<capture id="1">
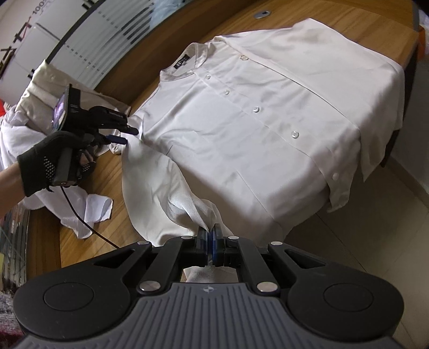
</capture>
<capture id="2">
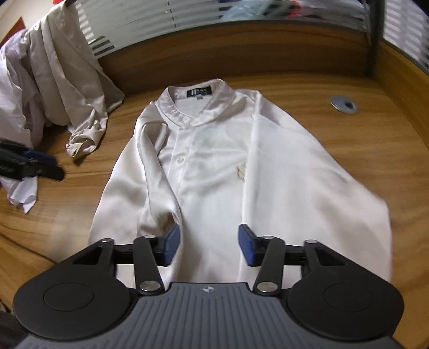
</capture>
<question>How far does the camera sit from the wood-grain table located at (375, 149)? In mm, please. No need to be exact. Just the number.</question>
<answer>225</answer>
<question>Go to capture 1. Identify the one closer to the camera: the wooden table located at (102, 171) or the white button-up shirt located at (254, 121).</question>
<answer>white button-up shirt</answer>
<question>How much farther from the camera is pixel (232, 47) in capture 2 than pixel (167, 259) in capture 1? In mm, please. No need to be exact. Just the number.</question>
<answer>283</answer>
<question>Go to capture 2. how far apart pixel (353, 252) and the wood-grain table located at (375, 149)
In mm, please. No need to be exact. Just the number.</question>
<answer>176</answer>
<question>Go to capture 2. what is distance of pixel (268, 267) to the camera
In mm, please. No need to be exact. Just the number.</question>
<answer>62</answer>
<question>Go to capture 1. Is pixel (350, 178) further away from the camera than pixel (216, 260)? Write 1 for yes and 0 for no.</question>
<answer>1</answer>
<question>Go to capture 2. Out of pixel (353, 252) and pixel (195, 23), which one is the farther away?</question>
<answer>pixel (195, 23)</answer>
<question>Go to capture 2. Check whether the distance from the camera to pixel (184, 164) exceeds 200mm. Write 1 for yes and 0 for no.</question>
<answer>1</answer>
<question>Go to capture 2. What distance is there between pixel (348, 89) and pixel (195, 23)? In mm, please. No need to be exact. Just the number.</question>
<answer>351</answer>
